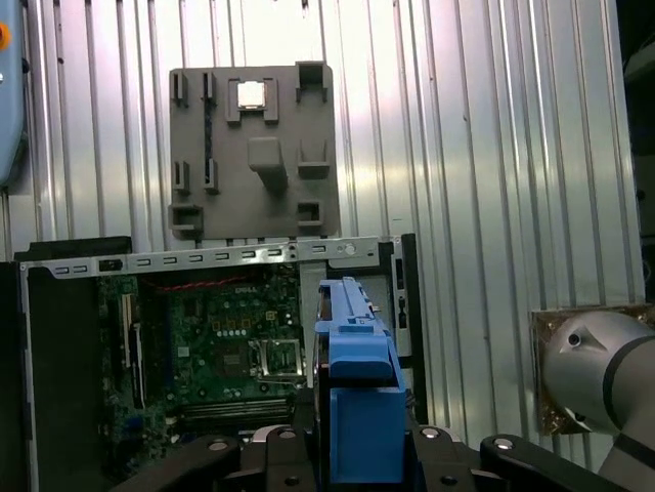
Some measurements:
### distance the spot at (381, 425) and the spot at (477, 110)
Give it in centimetres. Just the number.
51.7

### distance the spot at (267, 50) and the spot at (96, 153)
Give it in centimetres. Just the number.
25.7

### distance the spot at (258, 127) and the spot at (632, 55)
Give it in centimetres. Just the number.
128.8

### Does the spot at (381, 425) appear deeper in the image than the spot at (258, 127)?
No.

### what depth is the spot at (267, 50) at
Give it in centimetres. Just the number.
52.7

### How far is the spot at (531, 85) from me, looking through this camera (centimetres)? Just the number.
53.9

### How far off is the spot at (632, 55) from whoever took this picture (centimetres)? Just the number.
120.0

